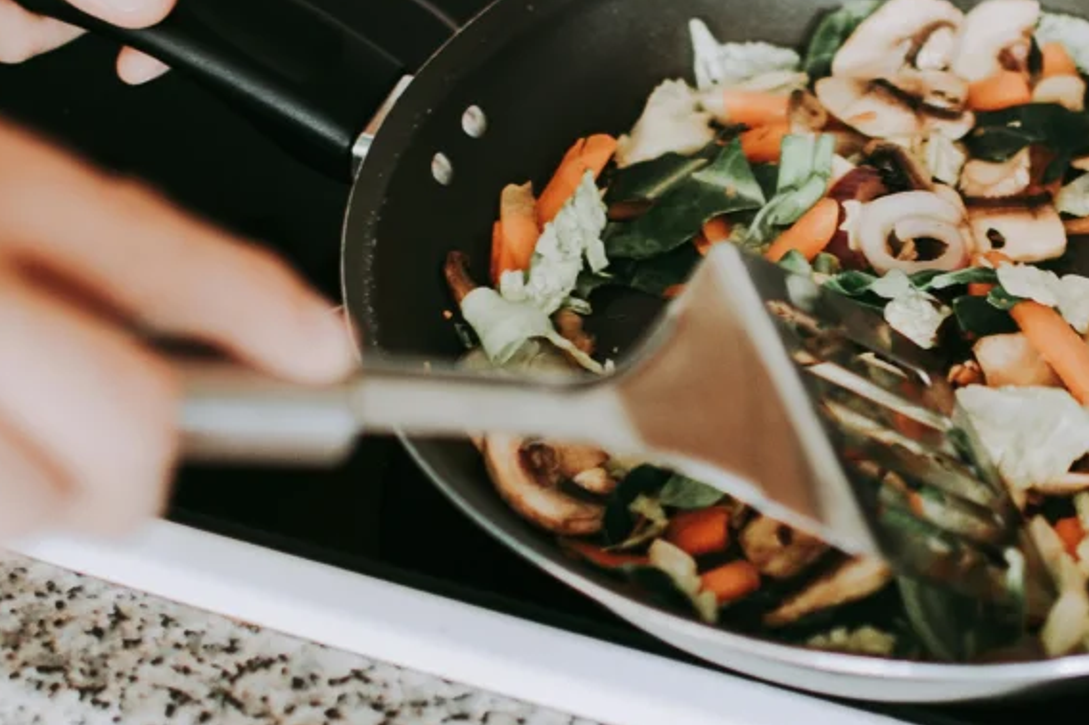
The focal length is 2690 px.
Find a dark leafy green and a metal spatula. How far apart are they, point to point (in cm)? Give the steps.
Dark leafy green: pixel (687, 208), depth: about 64.6 cm
Metal spatula: pixel (693, 415), depth: about 54.8 cm
Difference in the image plane: about 4.7 cm
Depth difference = 64.6 - 54.8 = 9.8 cm
Distance = sqrt(difference in the image plane^2 + depth difference^2) = sqrt(4.7^2 + 9.8^2) = 10.9 cm
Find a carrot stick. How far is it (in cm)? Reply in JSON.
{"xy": [1082, 369], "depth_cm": 60.6}
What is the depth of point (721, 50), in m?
0.684
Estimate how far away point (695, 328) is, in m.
0.562
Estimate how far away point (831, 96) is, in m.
0.676
